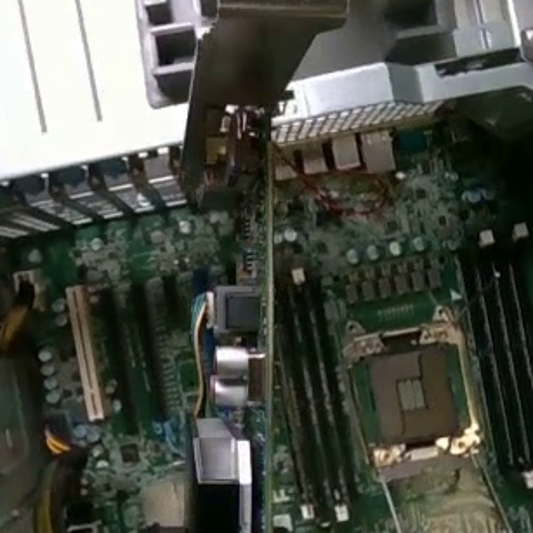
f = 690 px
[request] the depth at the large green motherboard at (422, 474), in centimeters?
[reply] around 42.3 centimetres
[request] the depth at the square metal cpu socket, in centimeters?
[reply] around 42.5 centimetres
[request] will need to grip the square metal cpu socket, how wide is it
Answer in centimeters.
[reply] around 4.7 centimetres
